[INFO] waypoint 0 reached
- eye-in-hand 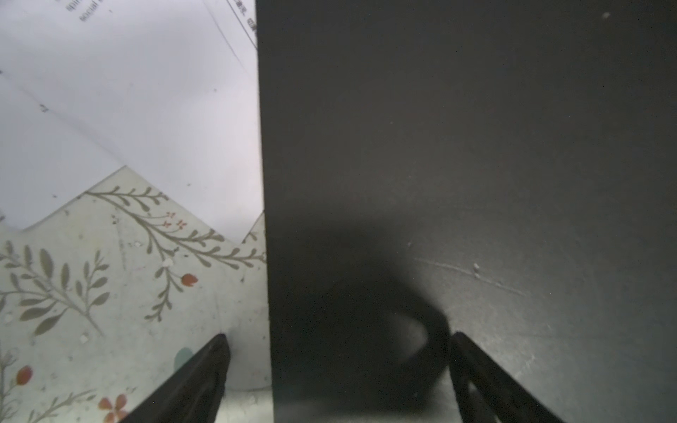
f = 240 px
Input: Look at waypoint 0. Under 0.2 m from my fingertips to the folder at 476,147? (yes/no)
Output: yes
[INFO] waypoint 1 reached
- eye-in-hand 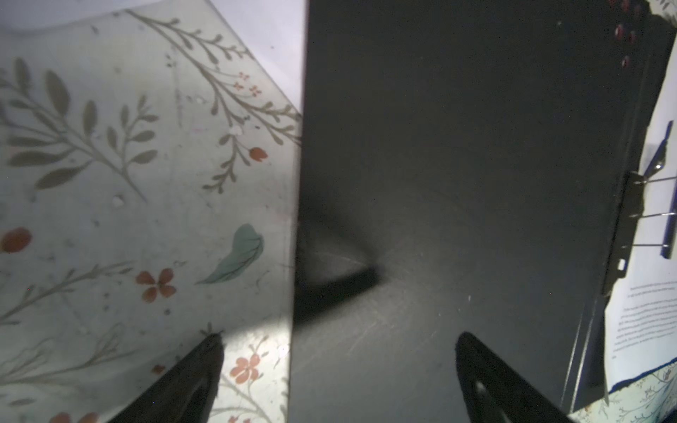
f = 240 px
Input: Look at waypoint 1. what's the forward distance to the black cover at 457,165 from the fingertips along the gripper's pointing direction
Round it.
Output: 0.06 m
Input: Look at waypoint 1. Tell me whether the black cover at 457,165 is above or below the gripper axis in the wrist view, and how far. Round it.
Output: 0.05 m up
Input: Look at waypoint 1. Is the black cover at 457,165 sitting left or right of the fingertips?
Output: right
